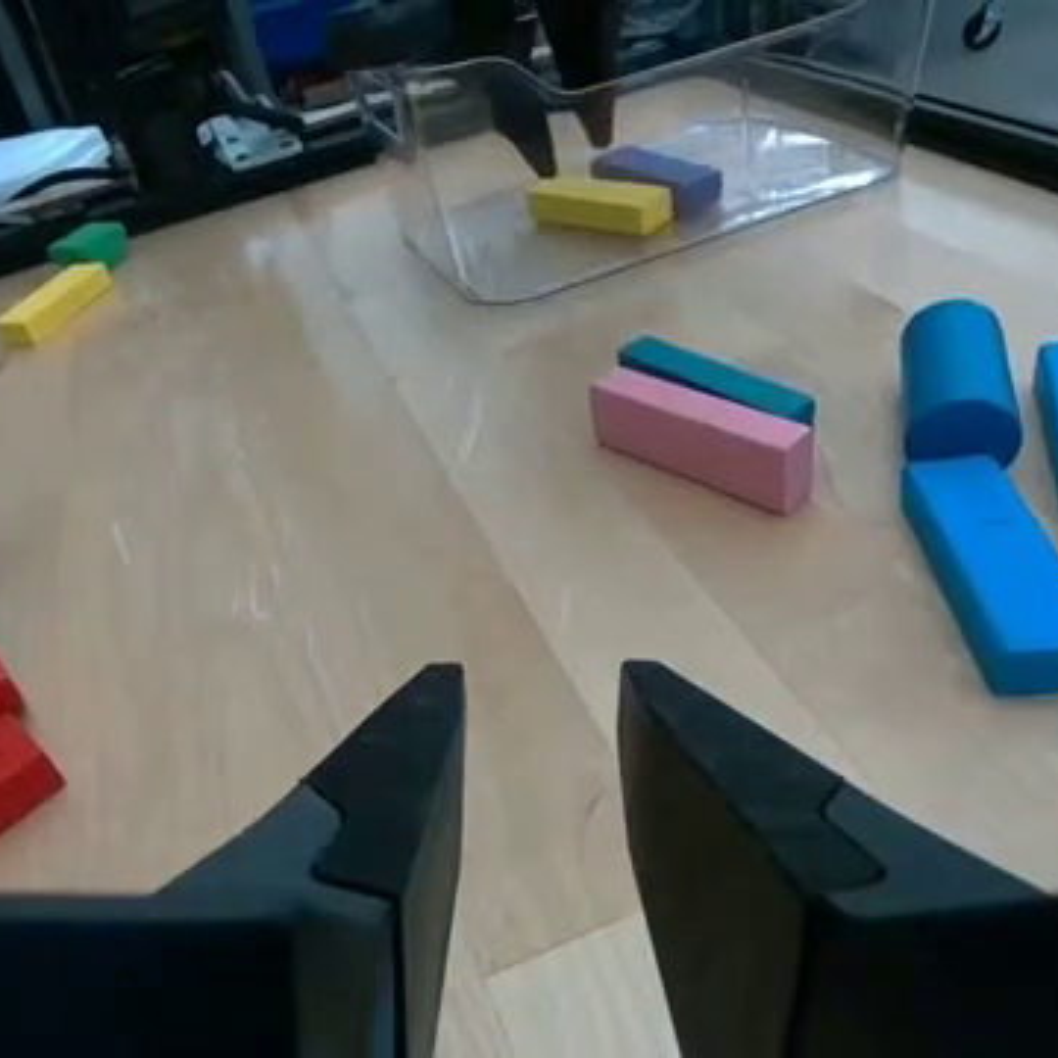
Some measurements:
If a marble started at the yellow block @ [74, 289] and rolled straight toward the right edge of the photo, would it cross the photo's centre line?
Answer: Yes.
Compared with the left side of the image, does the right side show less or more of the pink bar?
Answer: More.
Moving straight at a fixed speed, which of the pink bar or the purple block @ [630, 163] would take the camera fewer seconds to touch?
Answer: The pink bar.
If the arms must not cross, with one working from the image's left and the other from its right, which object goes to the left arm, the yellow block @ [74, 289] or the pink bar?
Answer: The yellow block.
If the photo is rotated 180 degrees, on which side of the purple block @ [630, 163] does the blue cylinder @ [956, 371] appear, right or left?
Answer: Left.
